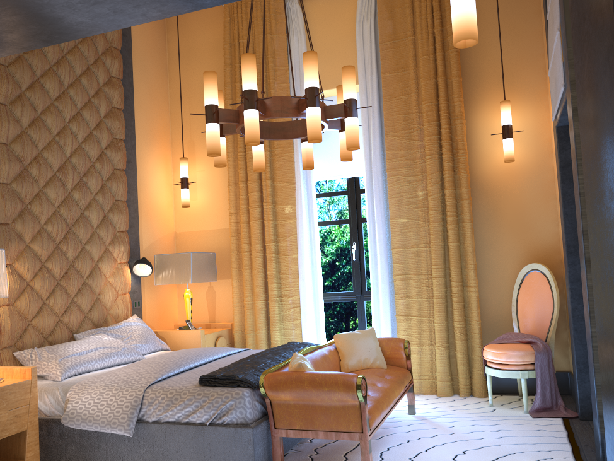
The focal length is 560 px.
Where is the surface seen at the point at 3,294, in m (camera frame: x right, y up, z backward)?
(-1.84, -0.39, -3.39)

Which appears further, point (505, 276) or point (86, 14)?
point (505, 276)

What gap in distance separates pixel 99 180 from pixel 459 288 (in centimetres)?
333

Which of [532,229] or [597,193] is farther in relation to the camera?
[532,229]

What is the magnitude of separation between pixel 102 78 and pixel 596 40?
15.7 feet

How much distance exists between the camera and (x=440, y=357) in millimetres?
4940

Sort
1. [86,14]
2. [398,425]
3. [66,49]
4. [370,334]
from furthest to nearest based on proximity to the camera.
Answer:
[66,49]
[370,334]
[398,425]
[86,14]

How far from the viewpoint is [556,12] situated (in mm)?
3522

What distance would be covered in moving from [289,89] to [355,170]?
1.05m

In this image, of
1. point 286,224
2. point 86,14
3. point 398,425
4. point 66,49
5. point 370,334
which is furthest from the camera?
point 286,224

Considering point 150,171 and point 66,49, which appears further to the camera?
point 150,171

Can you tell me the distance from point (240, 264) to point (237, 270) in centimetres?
7

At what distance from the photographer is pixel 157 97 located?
612 centimetres

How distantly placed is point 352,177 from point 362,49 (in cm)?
126

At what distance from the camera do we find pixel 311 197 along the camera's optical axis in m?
5.57

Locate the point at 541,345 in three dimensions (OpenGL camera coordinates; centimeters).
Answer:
(182, -90, -433)

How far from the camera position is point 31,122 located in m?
4.37

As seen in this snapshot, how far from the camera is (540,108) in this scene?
4971 millimetres

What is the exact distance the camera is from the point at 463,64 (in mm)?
5221

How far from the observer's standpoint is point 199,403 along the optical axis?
3247 mm

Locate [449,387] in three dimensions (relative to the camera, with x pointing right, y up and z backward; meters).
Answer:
(1.26, -1.39, -4.92)

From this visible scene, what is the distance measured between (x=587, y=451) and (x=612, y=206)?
287 centimetres

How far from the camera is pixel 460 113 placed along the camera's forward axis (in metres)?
5.01
